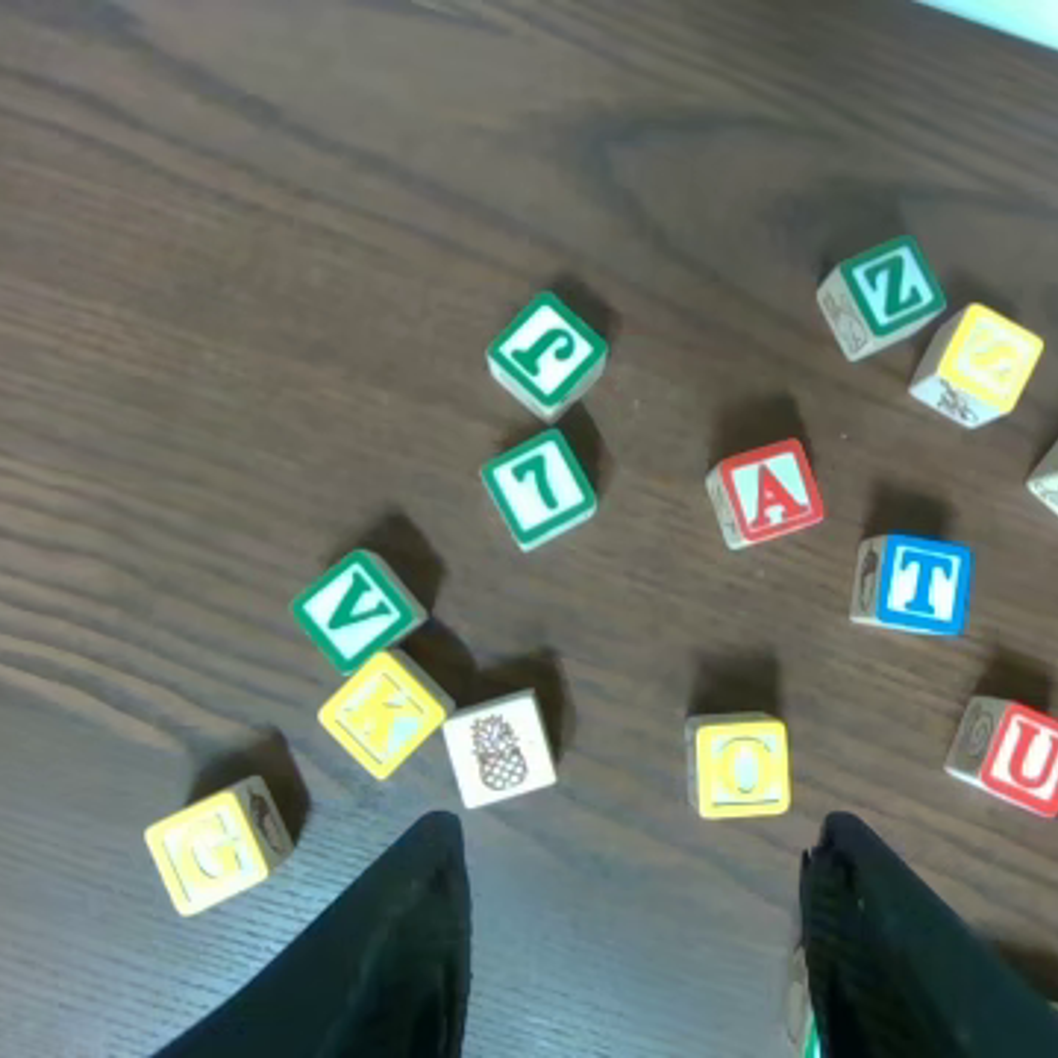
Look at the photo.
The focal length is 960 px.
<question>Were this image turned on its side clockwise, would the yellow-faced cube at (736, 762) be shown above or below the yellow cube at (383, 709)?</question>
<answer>below</answer>
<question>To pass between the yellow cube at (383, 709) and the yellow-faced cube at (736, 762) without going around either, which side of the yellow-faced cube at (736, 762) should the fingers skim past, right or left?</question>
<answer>left</answer>
